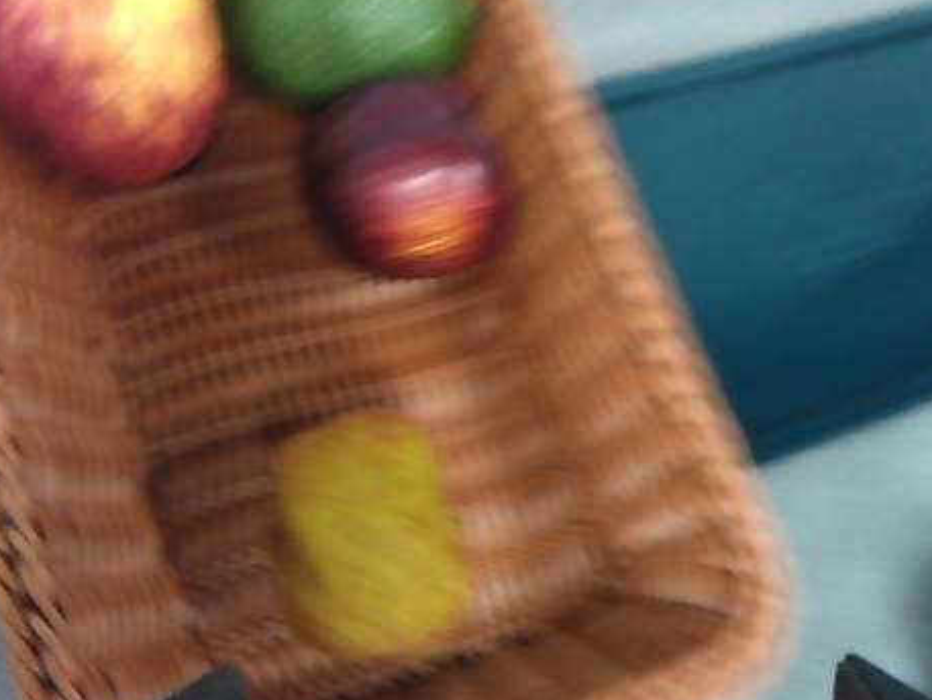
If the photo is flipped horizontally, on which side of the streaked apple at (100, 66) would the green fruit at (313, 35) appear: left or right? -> Left.
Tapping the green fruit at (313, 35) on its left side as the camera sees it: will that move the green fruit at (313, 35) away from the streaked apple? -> Yes.
